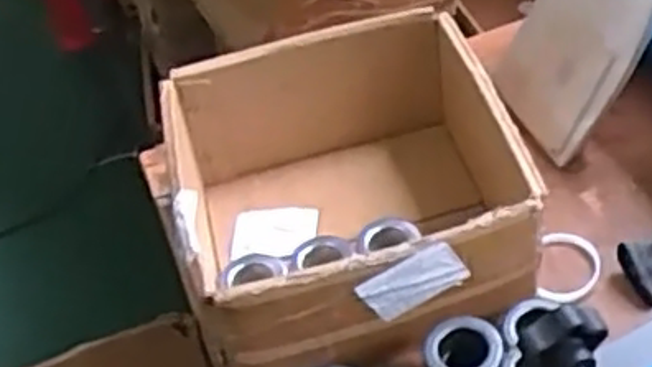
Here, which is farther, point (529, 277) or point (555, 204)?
point (555, 204)

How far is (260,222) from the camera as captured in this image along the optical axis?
3.512 feet

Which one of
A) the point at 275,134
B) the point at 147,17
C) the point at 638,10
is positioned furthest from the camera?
the point at 147,17

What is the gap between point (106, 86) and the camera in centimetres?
235.2

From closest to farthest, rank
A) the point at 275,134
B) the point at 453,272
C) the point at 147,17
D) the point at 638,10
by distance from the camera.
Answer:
the point at 453,272
the point at 638,10
the point at 275,134
the point at 147,17

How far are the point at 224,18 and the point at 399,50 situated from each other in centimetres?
25.2

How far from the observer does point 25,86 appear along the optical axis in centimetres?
251.0

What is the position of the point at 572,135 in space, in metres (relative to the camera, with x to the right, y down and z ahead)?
(0.284, -0.054, 1.070)

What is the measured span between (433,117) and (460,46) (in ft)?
0.46

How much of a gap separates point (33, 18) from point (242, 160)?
1663 millimetres

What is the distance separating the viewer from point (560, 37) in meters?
1.08

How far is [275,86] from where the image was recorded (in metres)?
1.04

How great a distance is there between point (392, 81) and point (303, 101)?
104 mm

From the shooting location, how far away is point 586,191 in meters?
1.05

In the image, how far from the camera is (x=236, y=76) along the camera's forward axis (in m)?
1.03

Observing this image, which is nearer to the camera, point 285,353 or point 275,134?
point 285,353

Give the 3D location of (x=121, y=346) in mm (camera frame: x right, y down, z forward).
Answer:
(-205, 164, 1025)

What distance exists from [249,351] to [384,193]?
28.1cm

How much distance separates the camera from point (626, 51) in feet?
3.32

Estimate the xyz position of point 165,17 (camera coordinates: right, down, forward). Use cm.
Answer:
(-24.7, -26.0, 151.2)

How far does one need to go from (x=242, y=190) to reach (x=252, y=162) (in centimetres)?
3.4

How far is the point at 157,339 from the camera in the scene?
40.45 inches

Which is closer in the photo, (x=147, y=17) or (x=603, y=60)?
(x=603, y=60)
